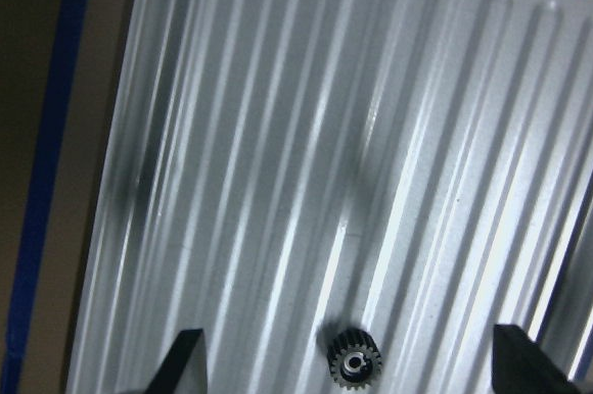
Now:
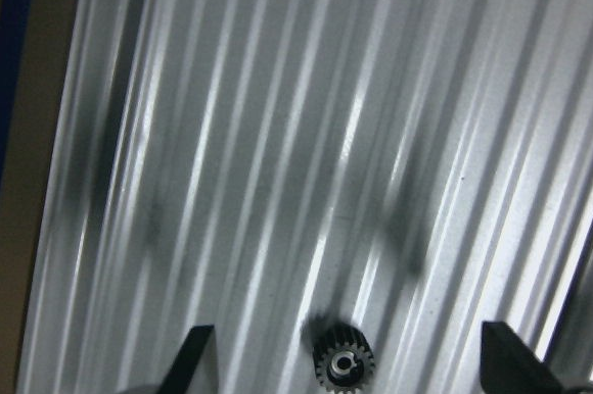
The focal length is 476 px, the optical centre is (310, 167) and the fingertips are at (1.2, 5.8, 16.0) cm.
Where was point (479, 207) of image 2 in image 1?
[472, 225]
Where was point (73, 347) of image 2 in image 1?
[113, 353]
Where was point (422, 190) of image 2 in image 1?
[423, 210]
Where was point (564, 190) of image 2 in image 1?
[547, 209]
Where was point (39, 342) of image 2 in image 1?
[85, 348]
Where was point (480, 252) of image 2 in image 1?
[473, 263]
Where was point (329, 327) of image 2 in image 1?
[342, 331]
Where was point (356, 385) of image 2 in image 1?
[366, 381]
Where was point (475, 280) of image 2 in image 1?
[470, 287]
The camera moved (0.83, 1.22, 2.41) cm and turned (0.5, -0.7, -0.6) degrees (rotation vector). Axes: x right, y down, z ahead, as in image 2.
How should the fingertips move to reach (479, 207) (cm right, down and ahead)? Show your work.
Match in image 1: (472, 225)
Lens distortion: small
Corrected for the turn = (472, 225) rotated by (-0.5, 0.7, 0.6) degrees = (478, 231)
Disparity in y = 231 − 207 = 24 px
Pixels from centre = 231 − 167 = 64 px
Depth = (focal length × move down − pixels from centre × move ahead) / disparity = (476 × 1.22 − 64 × 2.41) / 24 = (580.72 − 154.24) / 24 = 426.48 / 24 = 17.8 cm
Right of the camera = (x − centre x) × depth / focal length = (479 − 310) × 17.8 / 476 = 6.3 cm
Down from the camera = (y − centre y) × depth / focal length = (207 − 167) × 17.8 / 476 = 1.5 cm
From the fingertips = (right, down, depth) − fingertips = (6.3, 1.5, 17.8) − (1.2, 5.8, 16.0) = (5.1, -4.3, 1.8) cm
Would the fingertips close on that exact spot? no
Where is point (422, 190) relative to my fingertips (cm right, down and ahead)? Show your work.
Match in image 1: (423, 210)
Lens distortion: small
Corrected for the turn = (423, 210) rotated by (-0.5, 0.7, 0.6) degrees = (429, 216)
Disparity in y = 216 − 190 = 26 px
Pixels from centre = 216 − 167 = 49 px
Depth = (focal length × move down − pixels from centre × move ahead) / disparity = (476 × 1.22 − 49 × 2.41) / 26 = (580.72 − 118.09) / 26 = 462.63 / 26 = 17.8 cm
Right of the camera = (x − centre x) × depth / focal length = (422 − 310) × 17.8 / 476 = 4.2 cm
Down from the camera = (y − centre y) × depth / focal length = (190 − 167) × 17.8 / 476 = 0.9 cm
From the fingertips = (right, down, depth) − fingertips = (4.2, 0.9, 17.8) − (1.2, 5.8, 16.0) = (3.0, -4.9, 1.8) cm
Would the fingertips close on that exact spot? no
